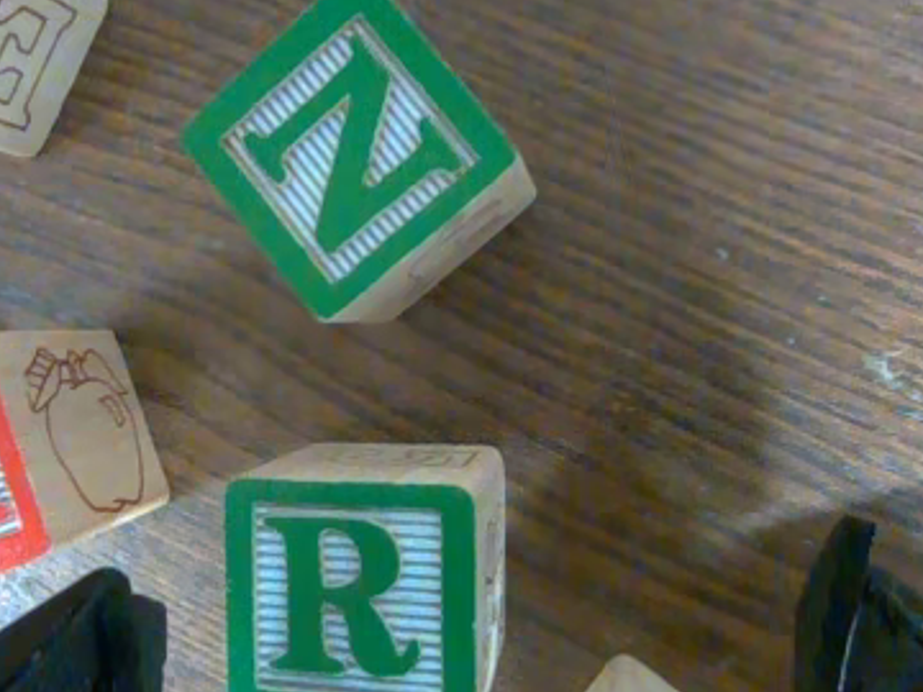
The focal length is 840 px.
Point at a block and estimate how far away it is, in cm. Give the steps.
Position in the image: (357, 160)
Opposite edges: (259, 240), (454, 78)
Size in pixels = √((454 − 259)² + (240 − 78)²) = 254 px
Physical size ≈ 2.9 cm
Depth = focal length × physical size ÷ size in pixels = 840 × 2.9 ÷ 254 = 9.6 cm
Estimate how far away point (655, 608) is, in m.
0.119
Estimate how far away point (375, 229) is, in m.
0.096
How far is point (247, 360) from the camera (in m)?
0.132
